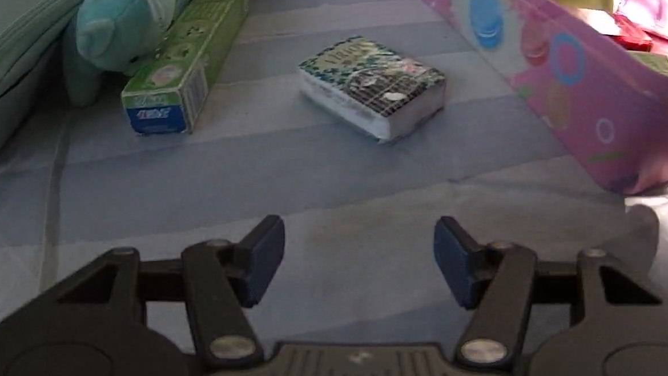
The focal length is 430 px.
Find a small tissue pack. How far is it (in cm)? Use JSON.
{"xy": [374, 87], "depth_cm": 23.3}
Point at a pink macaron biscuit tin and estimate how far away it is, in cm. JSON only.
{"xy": [585, 79], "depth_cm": 20.1}
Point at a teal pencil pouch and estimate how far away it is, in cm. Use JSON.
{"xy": [5, 79], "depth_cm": 18.5}
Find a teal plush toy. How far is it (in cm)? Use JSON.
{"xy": [120, 27], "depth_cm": 21.7}
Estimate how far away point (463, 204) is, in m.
0.20
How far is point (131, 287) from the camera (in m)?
0.07
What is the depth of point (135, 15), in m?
0.22
